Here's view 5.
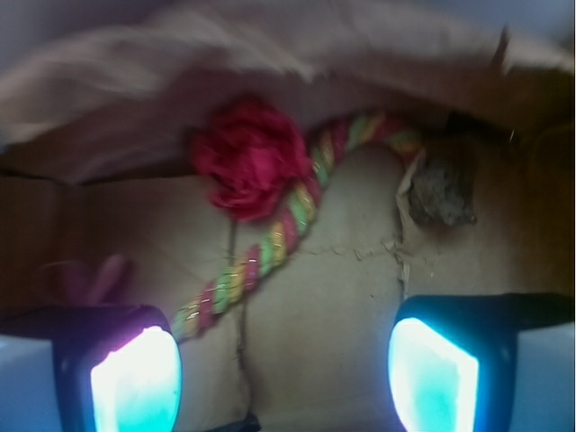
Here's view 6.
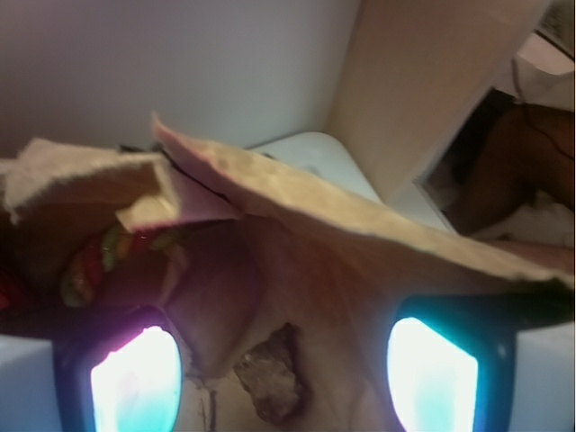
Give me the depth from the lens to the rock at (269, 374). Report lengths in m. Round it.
About 0.13m

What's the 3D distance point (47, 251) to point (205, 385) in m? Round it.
About 0.11m

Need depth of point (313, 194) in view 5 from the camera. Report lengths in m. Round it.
About 0.19m

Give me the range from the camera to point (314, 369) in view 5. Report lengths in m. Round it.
About 0.19m

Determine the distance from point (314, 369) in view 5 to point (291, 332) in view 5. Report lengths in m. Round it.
About 0.03m

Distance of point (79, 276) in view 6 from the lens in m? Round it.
About 0.15m

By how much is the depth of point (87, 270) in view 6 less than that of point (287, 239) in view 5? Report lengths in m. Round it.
0.03m

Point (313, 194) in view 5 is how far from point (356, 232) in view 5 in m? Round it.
About 0.04m

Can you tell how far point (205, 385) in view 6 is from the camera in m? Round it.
About 0.15m

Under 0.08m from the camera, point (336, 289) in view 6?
No

